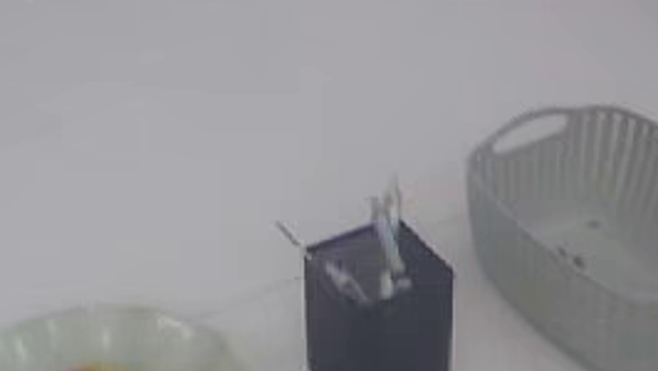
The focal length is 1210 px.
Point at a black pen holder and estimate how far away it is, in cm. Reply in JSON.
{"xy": [379, 347], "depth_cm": 75.3}
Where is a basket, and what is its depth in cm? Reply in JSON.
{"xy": [636, 253], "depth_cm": 91.8}
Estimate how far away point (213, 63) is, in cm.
115.4
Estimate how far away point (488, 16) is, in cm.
119.3
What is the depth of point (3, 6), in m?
1.252
